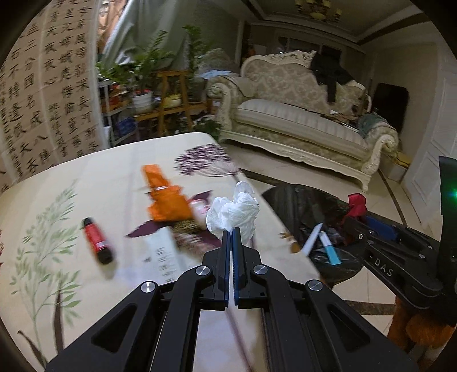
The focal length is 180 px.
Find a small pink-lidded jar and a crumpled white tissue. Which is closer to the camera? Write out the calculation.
Small pink-lidded jar: at (198, 207), depth ~ 19.9 cm
Crumpled white tissue: at (233, 210), depth ~ 12.4 cm
Comparison: 12.4 < 19.9
Closer: crumpled white tissue
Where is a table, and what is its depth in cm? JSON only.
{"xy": [100, 177], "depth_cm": 26.3}
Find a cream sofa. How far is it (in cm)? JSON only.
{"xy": [308, 114], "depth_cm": 133.7}
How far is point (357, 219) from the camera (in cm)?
16.0
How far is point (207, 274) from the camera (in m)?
0.074
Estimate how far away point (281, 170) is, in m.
1.480
